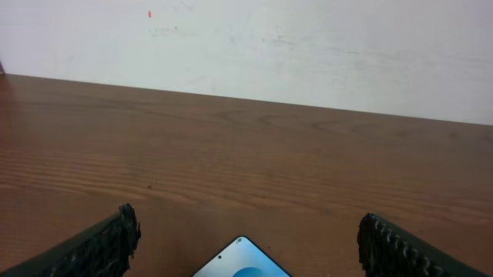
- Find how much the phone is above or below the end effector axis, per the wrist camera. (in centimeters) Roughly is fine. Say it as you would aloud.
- fifteen centimetres down
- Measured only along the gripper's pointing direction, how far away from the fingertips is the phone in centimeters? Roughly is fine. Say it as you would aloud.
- ten centimetres
